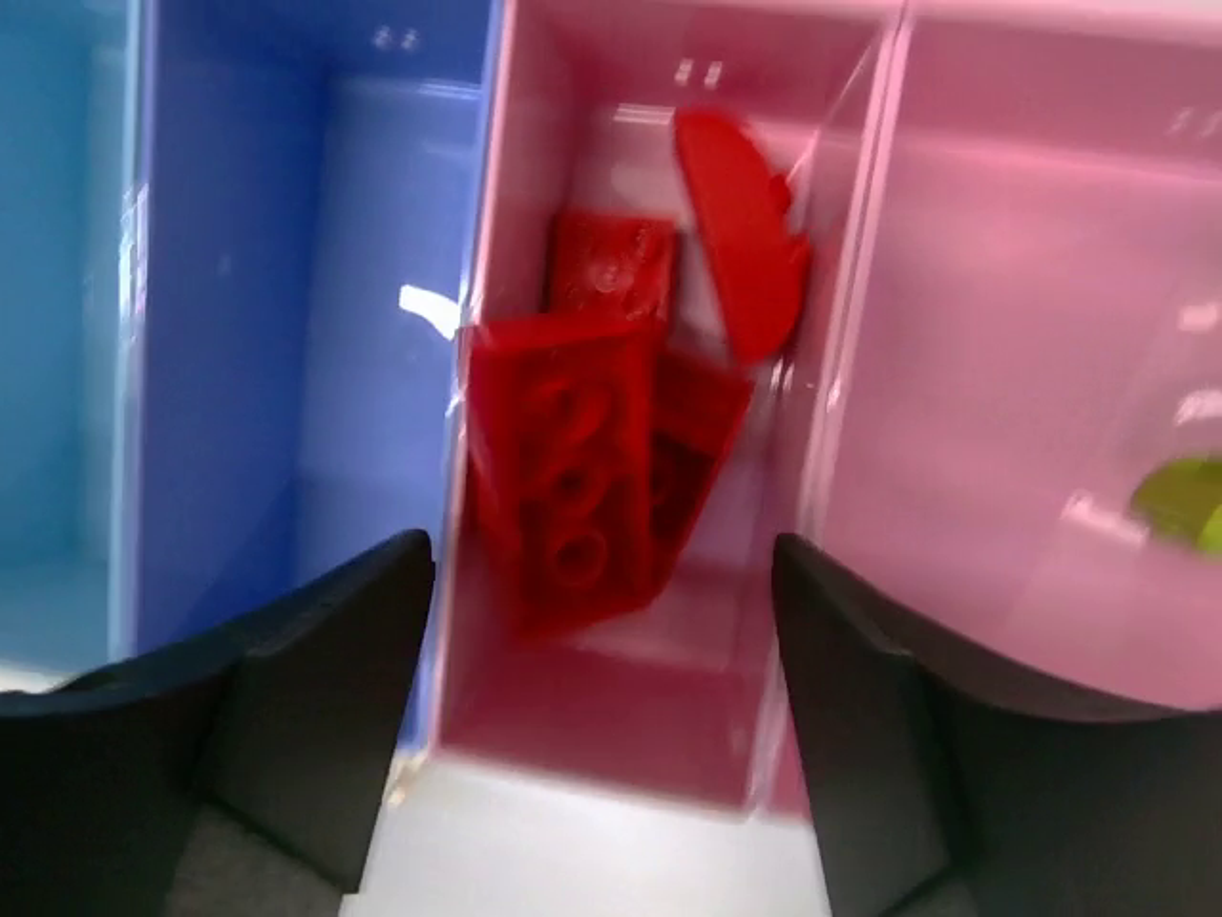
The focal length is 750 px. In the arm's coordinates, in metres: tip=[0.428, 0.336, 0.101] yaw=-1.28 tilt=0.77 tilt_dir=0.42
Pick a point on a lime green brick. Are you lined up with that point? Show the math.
Lime green brick: at (1184, 501)
Going straight down, the gripper lands at: (611, 531)
Gap right in the image ≈ 0.140 m
Gap up in the image ≈ 0.002 m
Image right, in the arm's axes = (cos(yaw), sin(yaw)) = (cos(-1.28), sin(-1.28)) = (0.287, -0.958)
Image up, in the arm's axes = (-sin(yaw), cos(yaw)) = (0.958, 0.287)
Move = gap right * image right + gap up * image up = 0.140 * (0.287, -0.958) + 0.002 * (0.958, 0.287) = (0.042, -0.134) m
New position = tip + move = (0.428, 0.336) + (0.042, -0.134) = (0.470, 0.202) m
Length of the move = sqrt(0.042^2 + (-0.134)^2) = 0.140 m
Lined up (within 0.02 m)? 0.140 >= 0.02, so no
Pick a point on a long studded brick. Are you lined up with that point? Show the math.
Long studded brick: at (573, 476)
Going straight down, the gripper lands at: (611, 531)
Gap right in the image ≈ -0.008 m
Gap up in the image ≈ 0.013 m
Image right, in the arm's axes = (cos(yaw), sin(yaw)) = (cos(-1.28), sin(-1.28)) = (0.287, -0.958)
Image up, in the arm's axes = (-sin(yaw), cos(yaw)) = (0.958, 0.287)
Move = gap right * image right + gap up * image up = -0.008 * (0.287, -0.958) + 0.013 * (0.958, 0.287) = (0.010, 0.011) m
New position = tip + move = (0.428, 0.336) + (0.010, 0.011) = (0.438, 0.347) m
Length of the move = sqrt(0.010^2 + 0.011^2) = 0.015 m
Lined up (within 0.02 m)? 0.015 < 0.02, so yes
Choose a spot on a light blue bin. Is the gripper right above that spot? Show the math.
Light blue bin: at (58, 287)
Going straight down, the gripper lands at: (611, 531)
Gap right in the image ≈ -0.174 m
Gap up in the image ≈ 0.060 m
Image right, in the arm's axes = (cos(yaw), sin(yaw)) = (cos(-1.28), sin(-1.28)) = (0.287, -0.958)
Image up, in the arm's axes = (-sin(yaw), cos(yaw)) = (0.958, 0.287)
Move = gap right * image right + gap up * image up = -0.174 * (0.287, -0.958) + 0.060 * (0.958, 0.287) = (0.008, 0.184) m
New position = tip + move = (0.428, 0.336) + (0.008, 0.184) = (0.436, 0.520) m
Length of the move = sqrt(0.008^2 + 0.184^2) = 0.184 m
Lined up (within 0.02 m)? 0.184 >= 0.02, so no
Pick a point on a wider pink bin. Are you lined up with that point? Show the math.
Wider pink bin: at (1012, 287)
Going straight down, the gripper lands at: (611, 531)
Gap right in the image ≈ 0.102 m
Gap up in the image ≈ 0.057 m
Image right, in the arm's axes = (cos(yaw), sin(yaw)) = (cos(-1.28), sin(-1.28)) = (0.287, -0.958)
Image up, in the arm's axes = (-sin(yaw), cos(yaw)) = (0.958, 0.287)
Move = gap right * image right + gap up * image up = 0.102 * (0.287, -0.958) + 0.057 * (0.958, 0.287) = (0.084, -0.081) m
New position = tip + move = (0.428, 0.336) + (0.084, -0.081) = (0.512, 0.255) m
Length of the move = sqrt(0.084^2 + (-0.081)^2) = 0.117 m
Lined up (within 0.02 m)? 0.117 >= 0.02, so no
